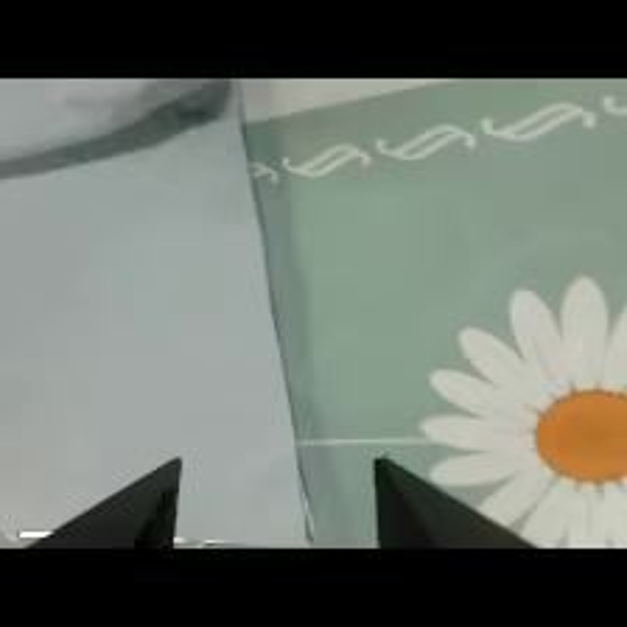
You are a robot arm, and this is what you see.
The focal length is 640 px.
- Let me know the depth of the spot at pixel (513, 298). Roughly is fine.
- approx. 227 millimetres
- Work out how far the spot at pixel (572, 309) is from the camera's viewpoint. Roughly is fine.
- approx. 222 millimetres
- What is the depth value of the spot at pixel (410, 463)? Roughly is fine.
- approx. 264 millimetres
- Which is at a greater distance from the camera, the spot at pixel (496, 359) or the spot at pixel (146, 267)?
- the spot at pixel (146, 267)
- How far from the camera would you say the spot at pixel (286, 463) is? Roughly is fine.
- approx. 285 millimetres
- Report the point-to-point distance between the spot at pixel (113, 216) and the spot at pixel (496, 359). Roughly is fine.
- approx. 166 millimetres
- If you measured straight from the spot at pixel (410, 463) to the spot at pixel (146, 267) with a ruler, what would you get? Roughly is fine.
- approx. 138 millimetres
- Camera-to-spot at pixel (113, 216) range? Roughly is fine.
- approx. 273 millimetres
